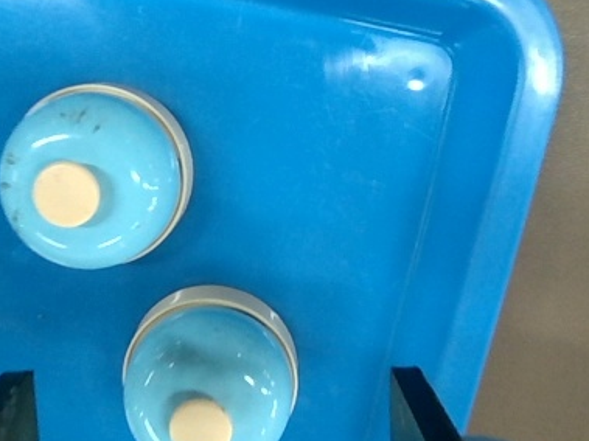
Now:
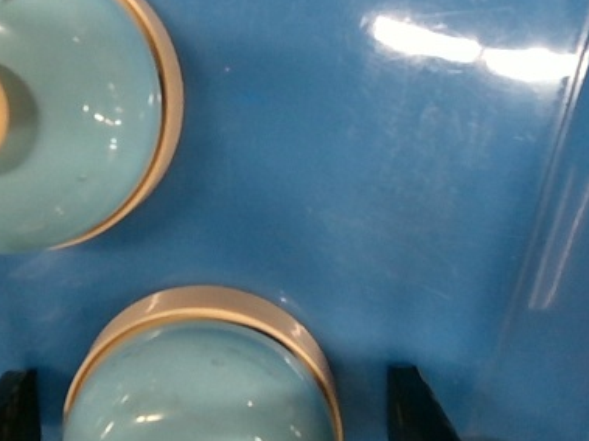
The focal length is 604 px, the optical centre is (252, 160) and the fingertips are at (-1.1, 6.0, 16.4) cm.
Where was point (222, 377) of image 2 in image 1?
[220, 338]
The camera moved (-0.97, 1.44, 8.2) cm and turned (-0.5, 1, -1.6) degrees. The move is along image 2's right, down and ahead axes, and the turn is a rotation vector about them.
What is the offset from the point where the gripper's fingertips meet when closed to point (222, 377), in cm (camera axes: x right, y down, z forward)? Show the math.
Match in image 1: (220, 338)
Lens distortion: small
Corrected for the turn = (220, 338) rotated by (0.5, -1, 1.6) degrees = (205, 331)
Parallax in y = 331 - 377 = -46 px
Pixels from centre = 331 - 160 = 171 px
Depth = (focal length × move down - pixels from centre × move ahead) / parallax = (604 × 1.44 - 171 × 8.2) / (-46) = (869.76 - 1402.2) / (-46) = -532.44 / (-46) = 11.6 cm
Right of the camera = (x - centre x) × depth / focal length = (222 - 252) × 11.6 / 604 = -0.6 cm
Down from the camera = (y - centre y) × depth / focal length = (377 - 160) × 11.6 / 604 = 4.2 cm
Offset = (right, down, depth) - fingertips = (-0.6, 4.2, 11.6) - (-1.1, 6.0, 16.4) = (0.5, -1.8, -4.8) cm
Between the fingers? no
